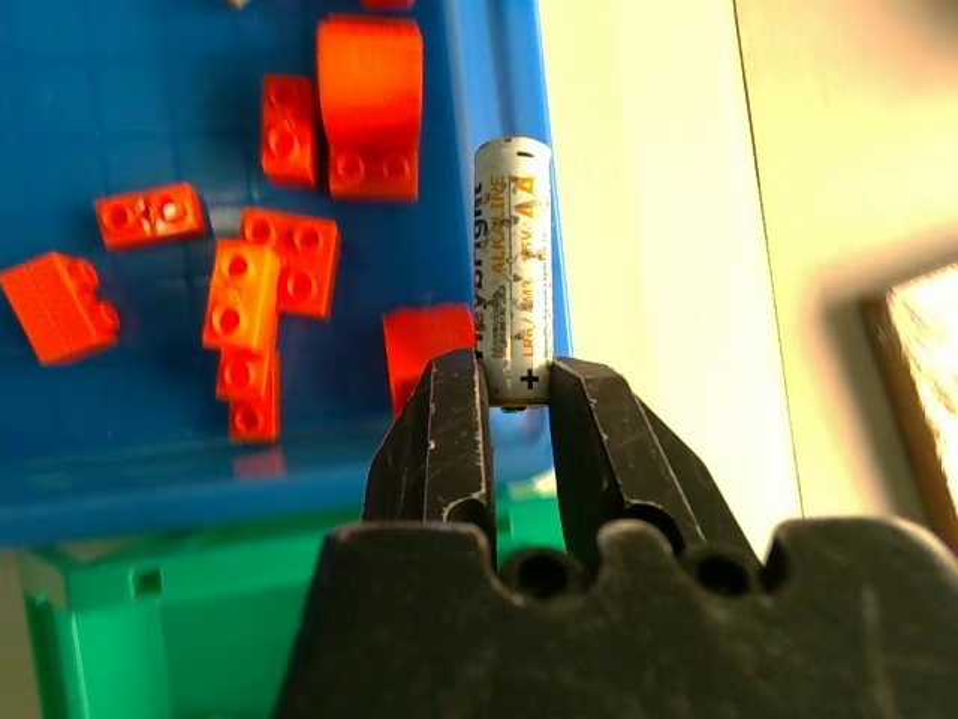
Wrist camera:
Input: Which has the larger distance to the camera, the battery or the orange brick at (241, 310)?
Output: orange brick
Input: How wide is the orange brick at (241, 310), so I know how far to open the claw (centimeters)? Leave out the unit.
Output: 1.9
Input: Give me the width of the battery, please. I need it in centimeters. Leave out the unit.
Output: 1.4
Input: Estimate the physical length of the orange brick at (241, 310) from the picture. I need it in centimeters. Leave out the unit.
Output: 3.2
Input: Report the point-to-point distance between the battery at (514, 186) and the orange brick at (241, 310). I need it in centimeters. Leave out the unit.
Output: 10.4
